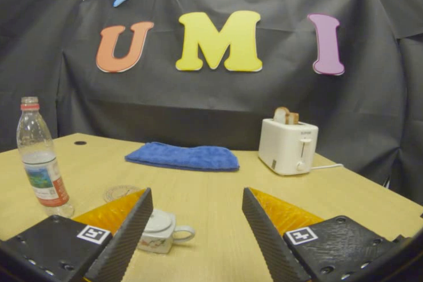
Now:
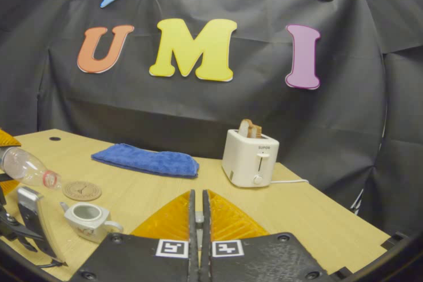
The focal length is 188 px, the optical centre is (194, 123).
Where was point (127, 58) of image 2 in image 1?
[150, 54]
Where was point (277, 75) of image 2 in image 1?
[304, 63]
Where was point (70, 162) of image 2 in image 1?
[103, 166]
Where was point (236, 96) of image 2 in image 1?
[266, 85]
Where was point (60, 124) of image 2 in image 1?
[82, 128]
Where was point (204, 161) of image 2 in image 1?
[239, 153]
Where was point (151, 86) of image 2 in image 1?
[178, 81]
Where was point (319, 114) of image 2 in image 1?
[347, 99]
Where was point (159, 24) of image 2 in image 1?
[180, 19]
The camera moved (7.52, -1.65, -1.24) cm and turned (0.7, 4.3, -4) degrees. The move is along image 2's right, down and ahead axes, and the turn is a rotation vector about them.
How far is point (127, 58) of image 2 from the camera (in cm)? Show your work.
In image 1: (150, 54)
Lens distortion: too large to triangulate
Depth by eye ≈ 77.4 cm
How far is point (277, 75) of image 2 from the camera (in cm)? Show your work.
In image 1: (304, 63)
Lens distortion: too large to triangulate
Depth by eye ≈ 62.9 cm
